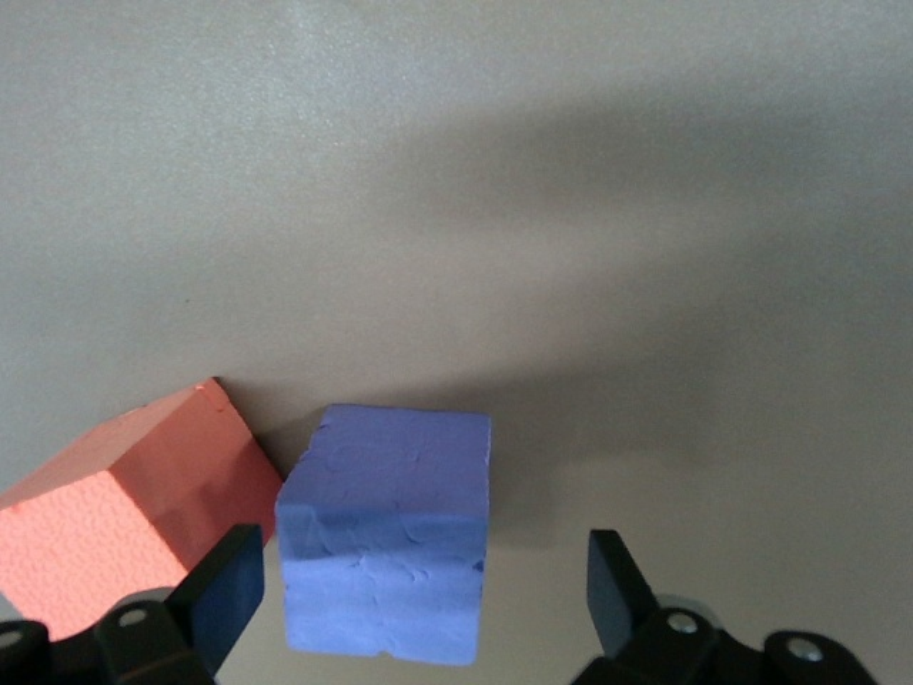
For the periwinkle-blue matte foam cube, the width is 6 cm.
The segment joining the periwinkle-blue matte foam cube at [381, 507] and the orange block at [111, 521] has a length of 8 cm.
